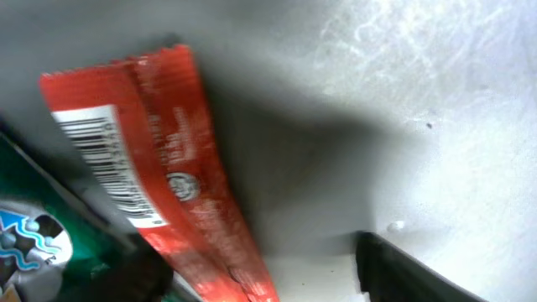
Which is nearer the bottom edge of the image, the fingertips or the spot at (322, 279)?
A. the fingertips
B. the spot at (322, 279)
B
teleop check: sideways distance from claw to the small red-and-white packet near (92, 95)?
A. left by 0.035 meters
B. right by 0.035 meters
A
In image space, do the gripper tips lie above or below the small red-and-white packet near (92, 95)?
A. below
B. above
A
